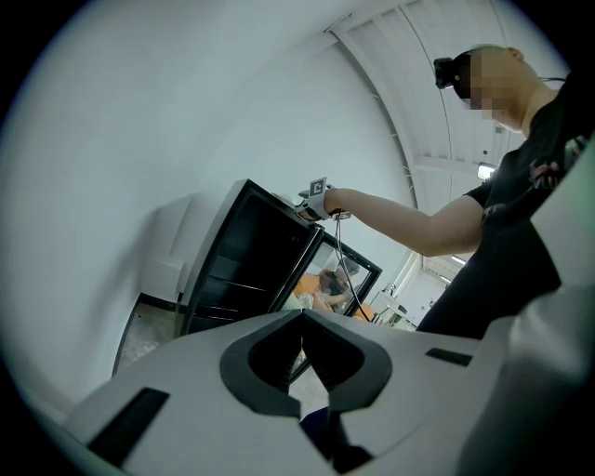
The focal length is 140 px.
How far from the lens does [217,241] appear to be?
43.0 centimetres

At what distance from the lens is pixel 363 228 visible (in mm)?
1670

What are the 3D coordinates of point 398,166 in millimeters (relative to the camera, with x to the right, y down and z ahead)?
(1469, -1078, 1684)

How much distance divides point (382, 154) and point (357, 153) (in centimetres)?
51.9

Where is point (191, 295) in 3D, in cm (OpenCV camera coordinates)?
(-40.6, 21.1, 43.6)

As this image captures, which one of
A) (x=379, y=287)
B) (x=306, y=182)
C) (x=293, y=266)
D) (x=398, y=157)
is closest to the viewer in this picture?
(x=293, y=266)

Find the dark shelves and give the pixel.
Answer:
[247, 251]

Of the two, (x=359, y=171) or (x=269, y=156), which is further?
(x=359, y=171)

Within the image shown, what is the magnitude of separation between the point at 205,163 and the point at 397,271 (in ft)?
13.577

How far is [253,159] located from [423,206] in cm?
332.9

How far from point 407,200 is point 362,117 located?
5.836ft

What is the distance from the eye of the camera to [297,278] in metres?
0.607

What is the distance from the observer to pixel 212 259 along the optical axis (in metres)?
0.437

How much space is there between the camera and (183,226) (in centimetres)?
70.6

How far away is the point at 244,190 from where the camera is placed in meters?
0.421

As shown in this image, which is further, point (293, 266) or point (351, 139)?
point (351, 139)

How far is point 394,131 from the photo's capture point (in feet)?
4.643

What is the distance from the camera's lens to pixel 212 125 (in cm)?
58.9
